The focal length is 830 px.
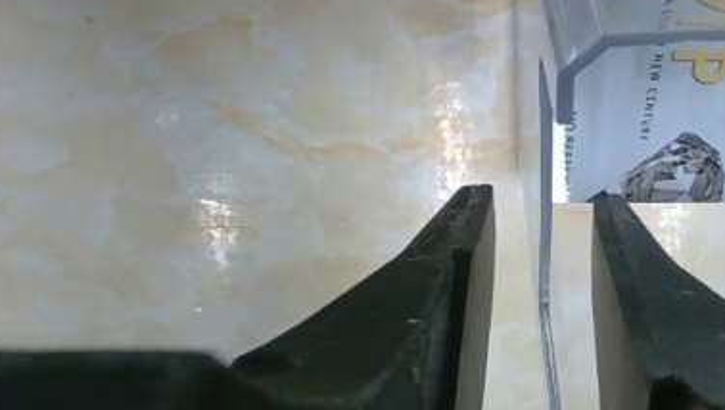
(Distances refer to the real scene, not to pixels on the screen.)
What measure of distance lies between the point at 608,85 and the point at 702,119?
0.023 m

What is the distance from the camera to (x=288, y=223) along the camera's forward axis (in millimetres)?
205

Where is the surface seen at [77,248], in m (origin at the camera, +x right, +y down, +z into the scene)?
(-0.064, 0.009, 0.213)

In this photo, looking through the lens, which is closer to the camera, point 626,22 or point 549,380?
point 626,22

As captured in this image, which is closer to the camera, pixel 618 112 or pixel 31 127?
pixel 618 112

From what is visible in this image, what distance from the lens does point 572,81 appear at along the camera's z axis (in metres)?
0.155

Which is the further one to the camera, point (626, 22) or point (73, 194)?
point (73, 194)

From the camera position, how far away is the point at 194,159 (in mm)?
190

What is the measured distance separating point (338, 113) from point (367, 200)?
0.091ft

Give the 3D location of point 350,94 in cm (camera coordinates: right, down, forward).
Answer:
(-0.2, -2.3, 17.5)

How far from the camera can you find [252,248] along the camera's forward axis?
213mm

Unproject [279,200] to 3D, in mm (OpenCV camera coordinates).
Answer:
(-18, -2, 200)

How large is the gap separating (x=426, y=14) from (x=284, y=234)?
7.3cm

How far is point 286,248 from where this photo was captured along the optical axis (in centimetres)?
21.3

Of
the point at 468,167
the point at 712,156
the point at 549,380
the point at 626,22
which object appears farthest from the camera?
the point at 549,380

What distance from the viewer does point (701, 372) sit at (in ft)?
0.223

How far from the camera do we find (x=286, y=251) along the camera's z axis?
213 mm

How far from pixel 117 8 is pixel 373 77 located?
1.91 inches

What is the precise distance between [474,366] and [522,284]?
94 mm

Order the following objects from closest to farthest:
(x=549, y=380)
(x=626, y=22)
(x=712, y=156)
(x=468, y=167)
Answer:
1. (x=626, y=22)
2. (x=712, y=156)
3. (x=468, y=167)
4. (x=549, y=380)

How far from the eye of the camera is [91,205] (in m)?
0.202

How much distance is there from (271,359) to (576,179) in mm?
111

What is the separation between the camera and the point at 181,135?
0.185m
